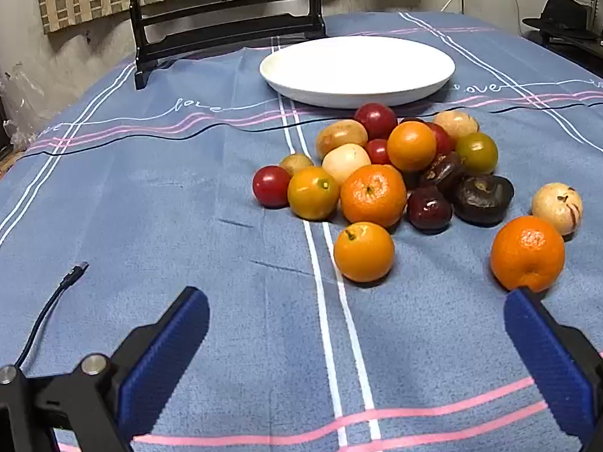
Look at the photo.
> If this photo were placed immediately to the right of another photo, would the dark brown fruit at (482, 200) be closer to the join than to this photo's outer edge?
a: yes
b: no
b
> Would moving the dark brown fruit at (482, 200) rightward in the camera view bring it horizontally closer to the small smooth orange fruit at (364, 251)?
a: no
b: yes
a
